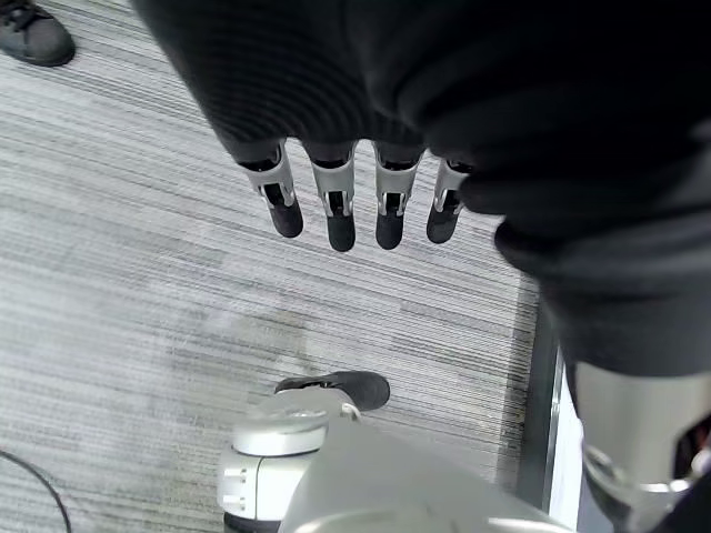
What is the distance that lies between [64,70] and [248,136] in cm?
65.6

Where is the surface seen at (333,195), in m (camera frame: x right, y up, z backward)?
(-0.013, 0.041, -0.158)

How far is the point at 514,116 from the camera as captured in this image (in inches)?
2.12

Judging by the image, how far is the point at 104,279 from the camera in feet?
1.56

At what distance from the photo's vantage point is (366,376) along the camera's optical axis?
19.99 inches

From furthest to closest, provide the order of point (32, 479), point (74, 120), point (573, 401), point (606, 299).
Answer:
1. point (74, 120)
2. point (32, 479)
3. point (573, 401)
4. point (606, 299)

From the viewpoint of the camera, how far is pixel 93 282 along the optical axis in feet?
1.55

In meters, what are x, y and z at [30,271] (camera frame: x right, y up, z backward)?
(-0.440, 0.020, -0.460)

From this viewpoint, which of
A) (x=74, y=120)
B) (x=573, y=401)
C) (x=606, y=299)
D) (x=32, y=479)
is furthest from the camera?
(x=74, y=120)

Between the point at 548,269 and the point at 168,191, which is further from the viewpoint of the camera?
the point at 168,191

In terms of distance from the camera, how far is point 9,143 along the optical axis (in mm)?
480

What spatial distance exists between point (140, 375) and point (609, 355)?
53.7 centimetres

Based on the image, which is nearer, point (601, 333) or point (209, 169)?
point (601, 333)

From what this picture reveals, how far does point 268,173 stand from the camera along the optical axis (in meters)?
0.13

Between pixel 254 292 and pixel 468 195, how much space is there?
0.48 metres

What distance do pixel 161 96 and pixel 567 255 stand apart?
65.2 cm

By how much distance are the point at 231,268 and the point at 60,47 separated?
1.332 feet

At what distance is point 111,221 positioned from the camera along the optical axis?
19.29 inches

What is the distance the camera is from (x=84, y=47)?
0.53 m

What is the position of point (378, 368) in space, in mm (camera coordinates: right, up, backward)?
(23, -125, -529)

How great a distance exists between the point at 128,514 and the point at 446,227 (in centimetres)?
52.8

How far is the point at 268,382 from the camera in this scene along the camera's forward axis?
49.5 cm

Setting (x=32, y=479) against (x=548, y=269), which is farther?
(x=32, y=479)
